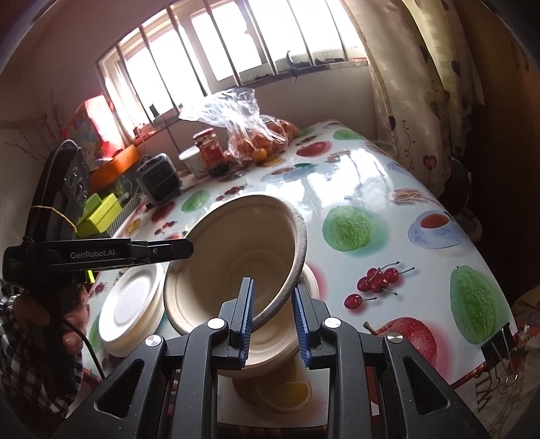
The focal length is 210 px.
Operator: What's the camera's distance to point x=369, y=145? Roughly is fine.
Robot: 0.41 metres
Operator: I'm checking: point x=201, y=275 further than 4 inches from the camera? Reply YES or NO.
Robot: YES
